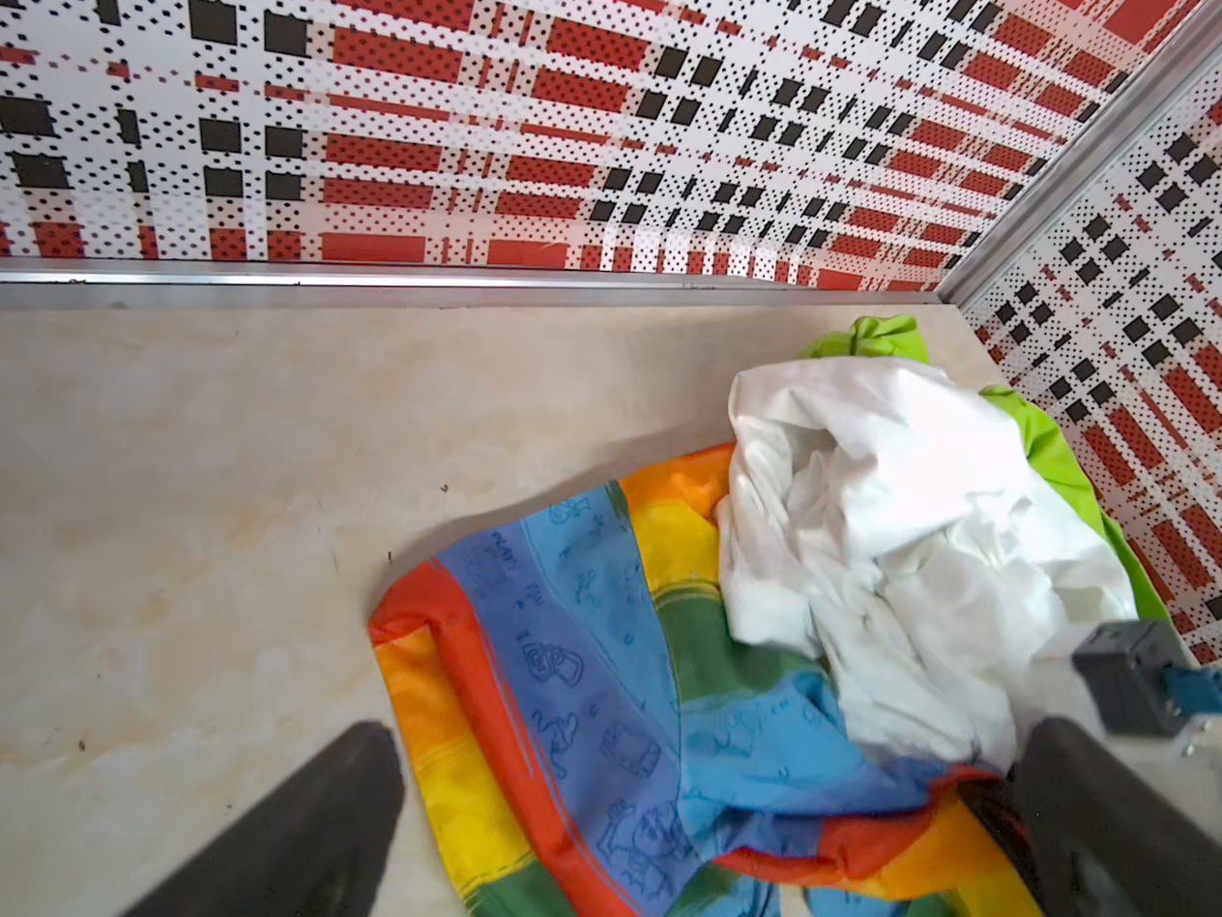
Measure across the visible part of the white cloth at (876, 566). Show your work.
Actual size ≈ 18.0 cm
Edge pixels: (805, 653), (1003, 413)
Size in the image = √((1003 − 805)² + (653 − 413)²) = 311 px
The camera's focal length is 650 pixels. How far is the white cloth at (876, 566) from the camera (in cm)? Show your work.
Distance = focal length × actual size / size in the image = 650 × 18.0 / 311 = 37.6 cm
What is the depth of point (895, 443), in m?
0.36
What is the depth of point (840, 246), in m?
0.71
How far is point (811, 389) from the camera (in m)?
0.39
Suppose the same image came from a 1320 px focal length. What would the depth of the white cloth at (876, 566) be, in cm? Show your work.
Distance = focal length × actual size / size in the image = 1320 × 18.0 / 311 = 76.4 cm
